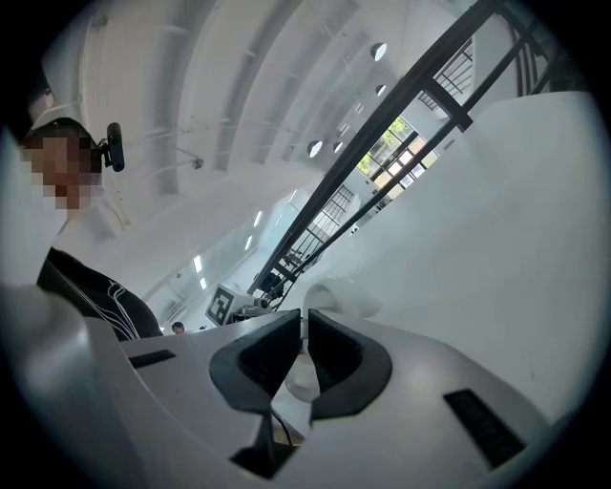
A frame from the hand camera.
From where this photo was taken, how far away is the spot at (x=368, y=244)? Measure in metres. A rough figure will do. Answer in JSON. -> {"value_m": 0.5}
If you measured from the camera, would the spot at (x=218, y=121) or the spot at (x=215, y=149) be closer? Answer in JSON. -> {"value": "spot at (x=218, y=121)"}
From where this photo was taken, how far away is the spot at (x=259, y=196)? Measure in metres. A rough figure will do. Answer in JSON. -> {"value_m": 4.5}
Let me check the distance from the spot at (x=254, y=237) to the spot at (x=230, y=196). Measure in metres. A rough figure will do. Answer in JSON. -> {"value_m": 3.0}
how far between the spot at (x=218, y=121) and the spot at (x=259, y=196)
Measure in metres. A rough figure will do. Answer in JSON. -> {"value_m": 2.5}
